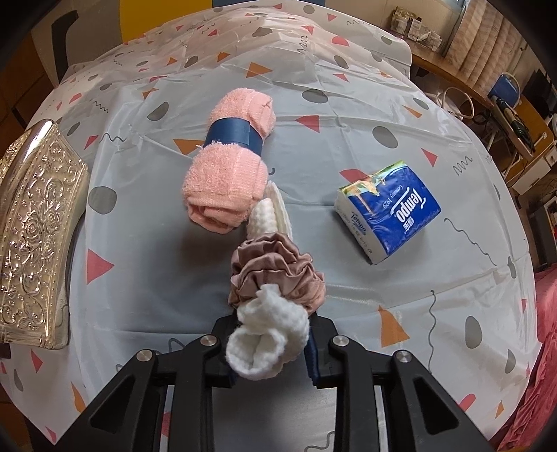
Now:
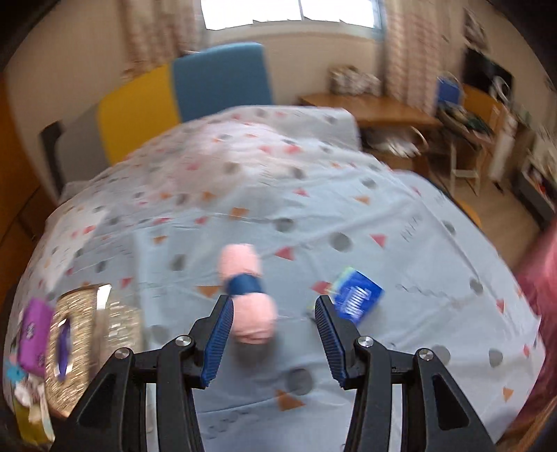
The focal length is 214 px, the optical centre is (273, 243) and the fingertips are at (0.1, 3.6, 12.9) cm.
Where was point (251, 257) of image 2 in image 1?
[261, 106]
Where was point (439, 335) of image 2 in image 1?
[474, 304]
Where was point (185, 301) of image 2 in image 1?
[151, 158]
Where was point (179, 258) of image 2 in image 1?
[162, 107]
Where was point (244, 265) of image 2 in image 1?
[248, 111]
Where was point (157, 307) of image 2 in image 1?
[114, 165]
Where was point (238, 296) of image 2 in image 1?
[213, 143]
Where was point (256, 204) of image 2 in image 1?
[282, 68]
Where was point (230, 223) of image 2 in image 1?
[242, 78]
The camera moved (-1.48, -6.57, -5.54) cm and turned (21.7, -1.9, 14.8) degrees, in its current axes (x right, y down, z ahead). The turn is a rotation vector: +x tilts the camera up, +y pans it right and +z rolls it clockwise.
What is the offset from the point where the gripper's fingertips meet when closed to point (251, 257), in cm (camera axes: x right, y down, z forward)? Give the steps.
In image 1: (261, 106)
Lens distortion: too large to triangulate
Depth ≈ 25.9 cm
Right of the camera = (x - centre x) · depth / focal length = (251 - 273) · 25.9 / 214 = -2.7 cm
Down from the camera = (y - centre y) · depth / focal length = (257 - 243) · 25.9 / 214 = 1.7 cm
Offset = (right, down, depth) - fingertips = (-2.7, 1.7, 25.9) - (0.1, 3.6, 12.9) = (-2.8, -1.9, 13.0) cm
Between the fingers? no
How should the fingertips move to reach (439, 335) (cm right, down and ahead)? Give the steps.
In image 1: (474, 304)
Lens distortion: too large to triangulate
Depth ≈ 18.2 cm
Right of the camera ≈ 19.9 cm
Down from the camera ≈ 11.1 cm
Offset = (right, down, depth) - fingertips = (19.9, 11.1, 18.2) - (0.1, 3.6, 12.9) = (19.8, 7.5, 5.3) cm
Between the fingers? no
